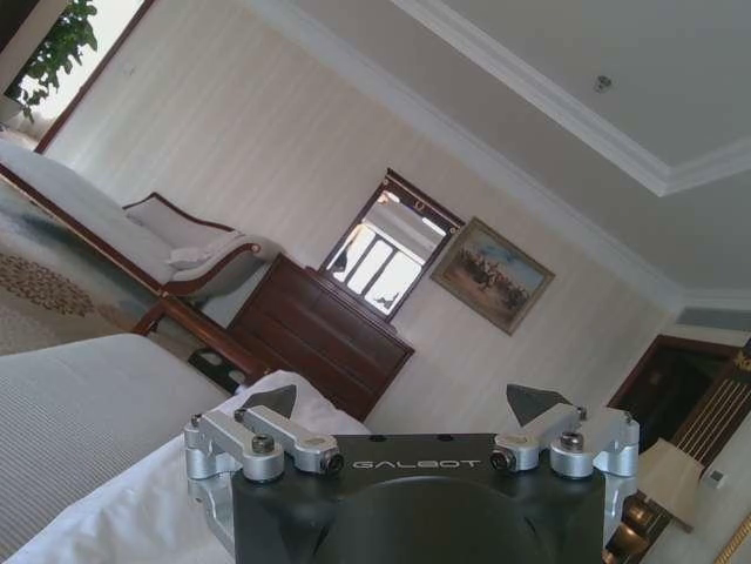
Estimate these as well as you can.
### What's the camera's distance to the dark dresser?
[1] 3.14 meters
[2] 1.59 meters
[3] 0.80 meters
1

### Measure the width of the framed painting from the image.
[1] 0.21 meters
[2] 0.78 meters
[3] 0.33 meters
[4] 0.50 meters
2

### Compute the depth of the framed painting in camera coordinates.
[1] 5.93 meters
[2] 3.60 meters
[3] 2.18 meters
2

### How far apart are the framed painting at (486, 270) and the dark dresser at (296, 323) in real space, point to point?
[1] 0.89 meters
[2] 1.52 meters
2

